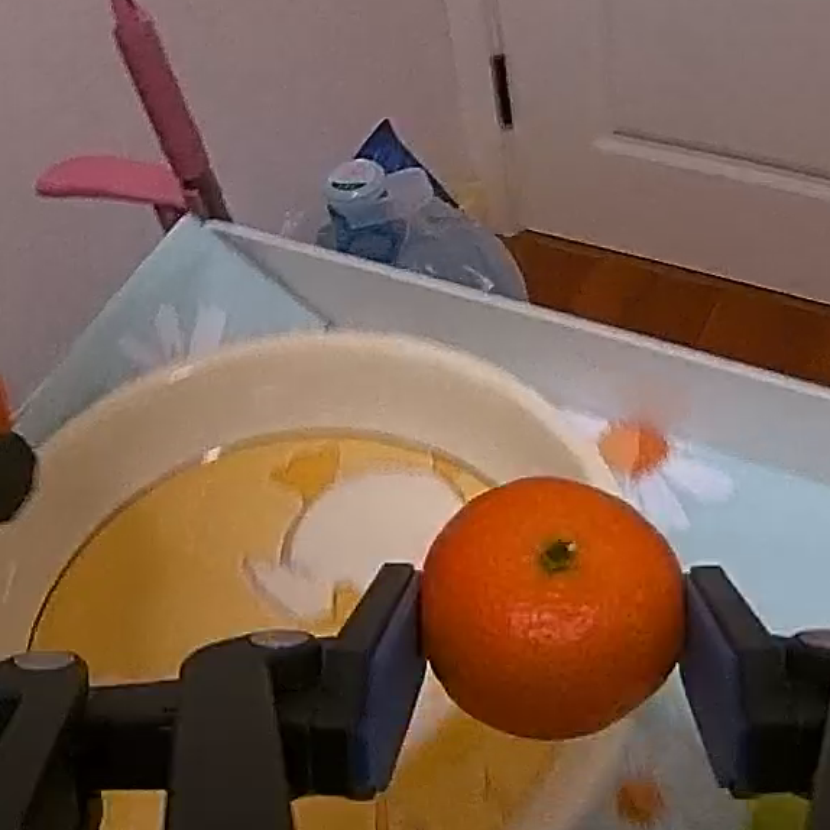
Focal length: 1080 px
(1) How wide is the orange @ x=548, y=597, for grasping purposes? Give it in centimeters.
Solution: Maybe 3.2 centimetres.
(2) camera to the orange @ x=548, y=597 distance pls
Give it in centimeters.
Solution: Estimated at 12.4 centimetres.
